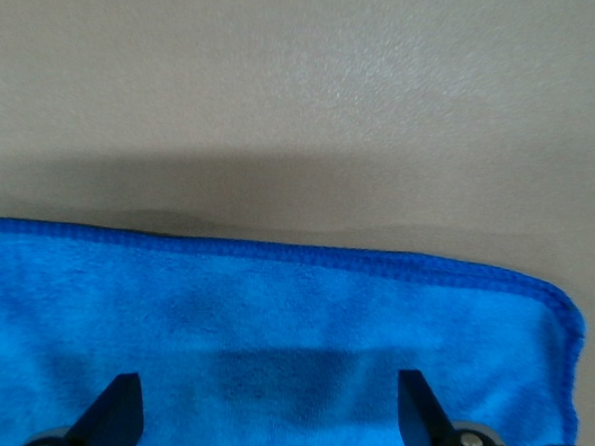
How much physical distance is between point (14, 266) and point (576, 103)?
0.202 meters

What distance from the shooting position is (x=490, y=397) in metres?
0.164

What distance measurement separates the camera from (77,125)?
0.146 metres

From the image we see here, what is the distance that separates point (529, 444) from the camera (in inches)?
6.47

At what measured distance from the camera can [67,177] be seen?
150mm

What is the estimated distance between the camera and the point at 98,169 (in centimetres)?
14.9

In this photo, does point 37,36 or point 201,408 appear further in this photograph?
point 201,408

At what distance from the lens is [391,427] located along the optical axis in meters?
0.166

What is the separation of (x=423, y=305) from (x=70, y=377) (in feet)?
0.435

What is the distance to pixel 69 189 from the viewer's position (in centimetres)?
15.1

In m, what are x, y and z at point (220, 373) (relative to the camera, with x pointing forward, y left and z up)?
(0.162, 0.029, -0.056)

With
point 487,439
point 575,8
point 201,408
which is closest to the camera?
point 487,439

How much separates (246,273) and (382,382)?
0.066 m

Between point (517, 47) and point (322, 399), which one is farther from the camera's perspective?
point (322, 399)

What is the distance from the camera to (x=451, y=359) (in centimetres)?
16.2

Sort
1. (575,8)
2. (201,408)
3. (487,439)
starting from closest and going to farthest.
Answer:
(487,439) → (575,8) → (201,408)

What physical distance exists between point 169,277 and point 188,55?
76 millimetres

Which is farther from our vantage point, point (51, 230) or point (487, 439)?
point (51, 230)

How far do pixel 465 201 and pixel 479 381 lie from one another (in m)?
0.069

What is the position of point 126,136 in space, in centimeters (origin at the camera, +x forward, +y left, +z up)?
(14.7, 5.8, 2.9)

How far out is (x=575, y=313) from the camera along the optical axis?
15.5 centimetres

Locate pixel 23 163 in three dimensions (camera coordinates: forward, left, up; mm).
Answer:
(149, 94, 20)

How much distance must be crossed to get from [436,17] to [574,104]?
55 millimetres
